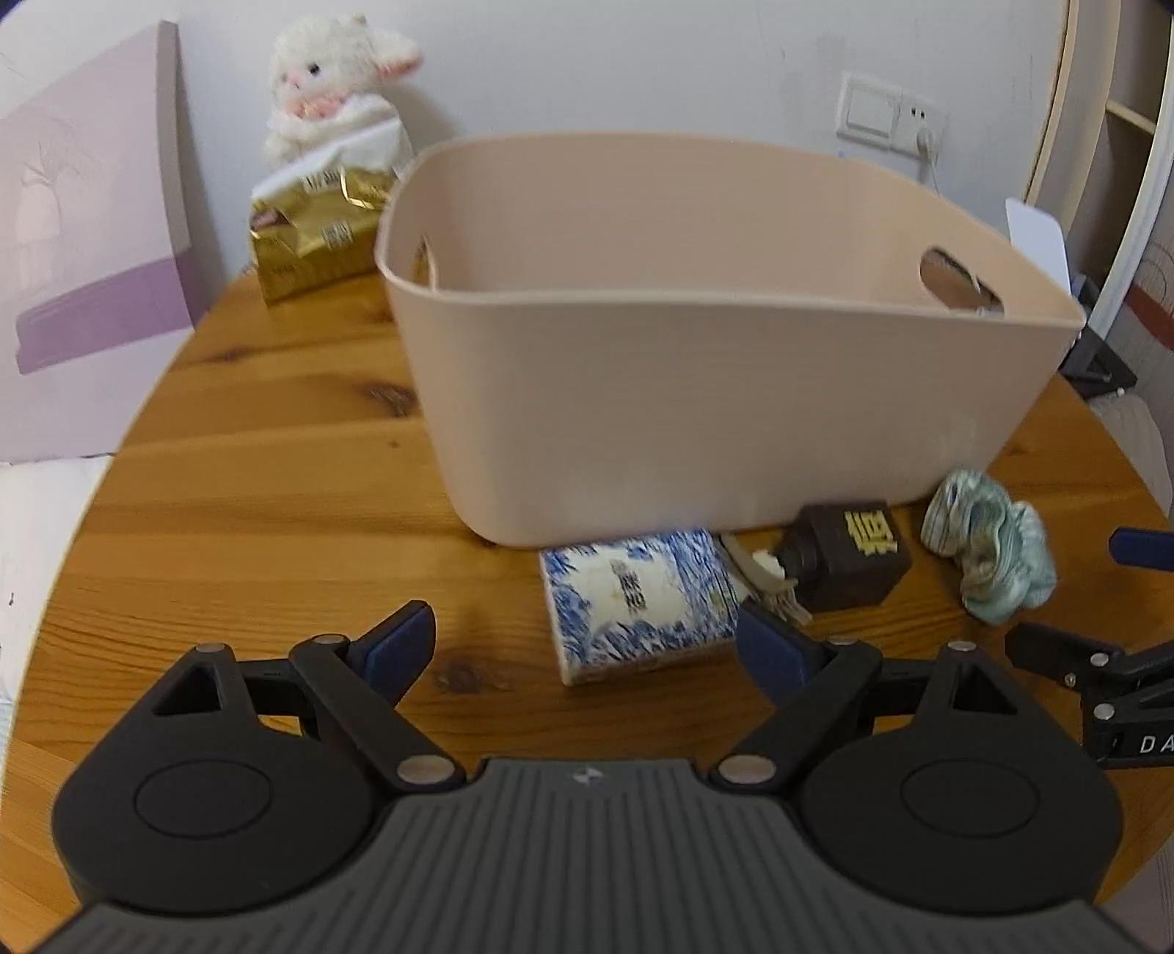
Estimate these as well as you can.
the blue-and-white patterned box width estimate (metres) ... 0.063
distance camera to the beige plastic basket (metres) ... 0.130
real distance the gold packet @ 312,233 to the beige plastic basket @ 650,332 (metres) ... 0.341
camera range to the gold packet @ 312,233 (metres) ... 0.343
